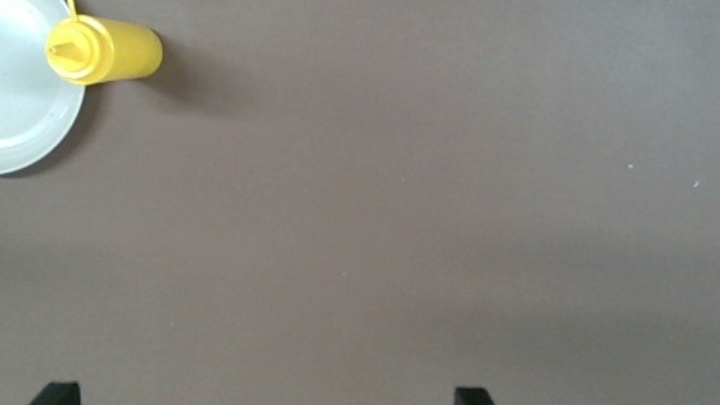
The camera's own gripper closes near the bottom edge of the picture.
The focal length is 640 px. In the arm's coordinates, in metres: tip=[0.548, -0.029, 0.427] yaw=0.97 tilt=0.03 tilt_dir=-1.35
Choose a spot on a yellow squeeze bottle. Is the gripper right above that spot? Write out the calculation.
Yellow squeeze bottle: at (89, 50)
Going straight down, the gripper lands at: (307, 171)
Offset right in the picture: about -0.140 m
Offset up in the picture: about 0.104 m
Picture right, in the arm's axes = (cos(yaw), sin(yaw)) = (cos(0.97), sin(0.97)) = (0.565, 0.825)
Picture up, in the arm's axes = (-sin(yaw), cos(yaw)) = (-0.825, 0.565)
Move = offset right * picture right + offset up * picture up = -0.140 * (0.565, 0.825) + 0.104 * (-0.825, 0.565) = (-0.165, -0.057) m
Target = tip + move = (0.548, -0.029) + (-0.165, -0.057) = (0.383, -0.086) m
Distance to move = sqrt((-0.165)^2 + (-0.057)^2) = 0.175 m
Lined up (within 0.02 m)? 0.175 >= 0.02, so no
